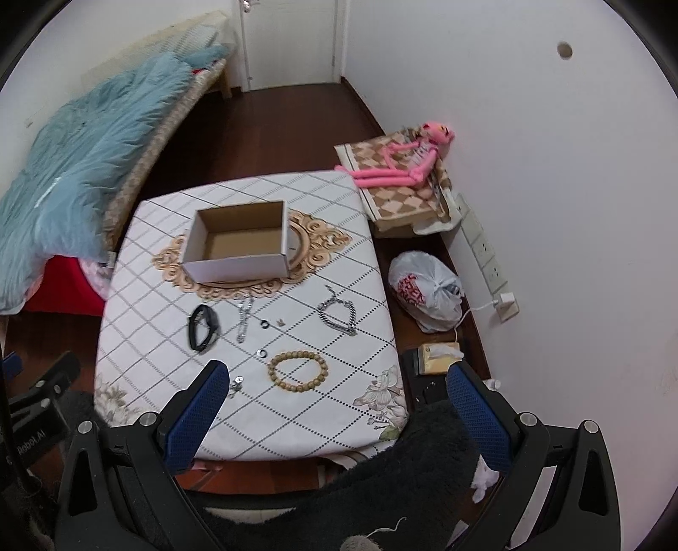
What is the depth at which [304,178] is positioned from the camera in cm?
56.7

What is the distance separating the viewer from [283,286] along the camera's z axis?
437 millimetres

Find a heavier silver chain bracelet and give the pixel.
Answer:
[339,316]

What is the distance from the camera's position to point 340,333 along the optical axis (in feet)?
1.328

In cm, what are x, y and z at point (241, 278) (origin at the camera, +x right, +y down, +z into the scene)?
(-16.5, -1.7, 43.0)

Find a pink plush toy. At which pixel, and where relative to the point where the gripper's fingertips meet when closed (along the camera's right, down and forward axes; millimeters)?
(422, 170), offset (279, -424, 638)

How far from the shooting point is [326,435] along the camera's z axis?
330 millimetres

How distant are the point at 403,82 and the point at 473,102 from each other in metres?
0.570

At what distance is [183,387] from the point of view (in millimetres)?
345

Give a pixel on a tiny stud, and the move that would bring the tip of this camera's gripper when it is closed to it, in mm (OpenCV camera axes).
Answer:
[280, 323], offset (-91, 19, 275)

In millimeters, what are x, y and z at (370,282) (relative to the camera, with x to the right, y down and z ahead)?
(58, -11, 449)

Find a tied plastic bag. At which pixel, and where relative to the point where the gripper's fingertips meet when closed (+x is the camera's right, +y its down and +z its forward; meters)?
(426,290), offset (0.262, -0.029, 0.615)

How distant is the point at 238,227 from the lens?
0.480 m

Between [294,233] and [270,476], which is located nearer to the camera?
[294,233]

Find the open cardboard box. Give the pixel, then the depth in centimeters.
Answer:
[237,244], 47.2 centimeters

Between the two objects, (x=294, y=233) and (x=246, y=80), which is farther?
(x=246, y=80)

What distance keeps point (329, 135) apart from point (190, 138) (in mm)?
1017

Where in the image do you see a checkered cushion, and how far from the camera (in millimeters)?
[403, 204], 851 millimeters

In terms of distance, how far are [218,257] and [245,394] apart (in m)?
0.258

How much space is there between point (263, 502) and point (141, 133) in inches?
43.50

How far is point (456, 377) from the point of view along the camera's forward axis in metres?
0.099

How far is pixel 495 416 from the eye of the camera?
0.220 feet

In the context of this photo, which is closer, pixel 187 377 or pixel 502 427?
pixel 502 427
